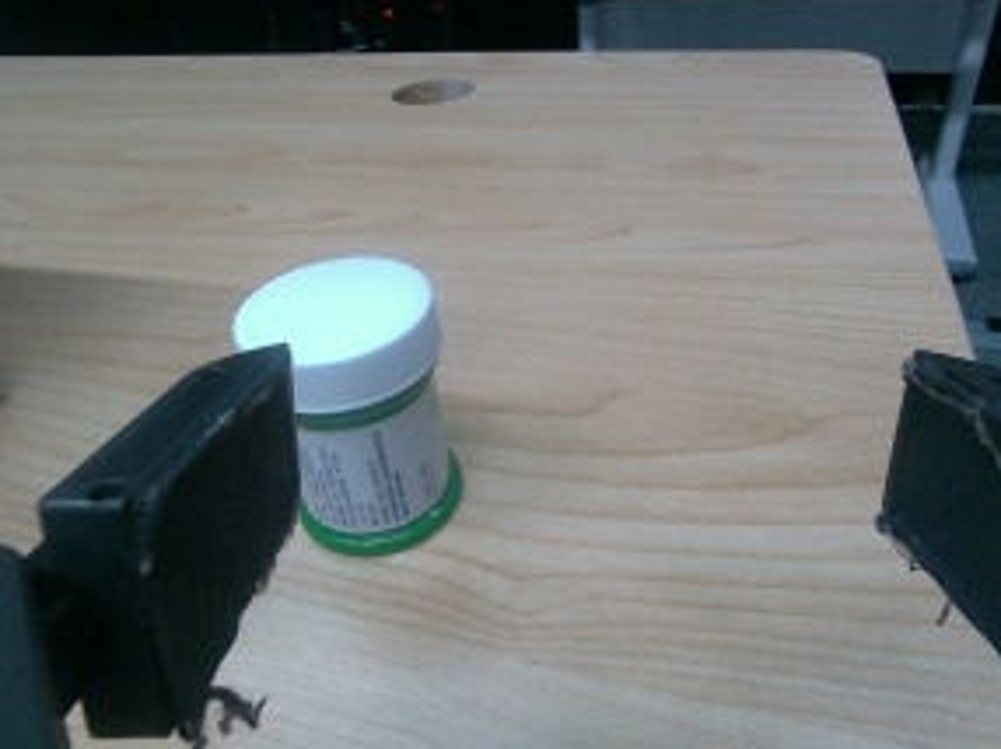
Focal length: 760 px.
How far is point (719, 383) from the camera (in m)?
0.211
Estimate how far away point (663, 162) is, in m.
0.338
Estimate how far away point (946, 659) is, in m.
0.141
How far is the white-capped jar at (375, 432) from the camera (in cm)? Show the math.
Physical size ≈ 6.5 cm
Endpoints: (314, 263), (415, 539)
Size in pixels = √((415 − 314)² + (539 − 263)²) = 294 px
Distance from the camera = focal length × physical size ÷ size in pixels = 760 × 6.5 ÷ 294 = 16.8 cm
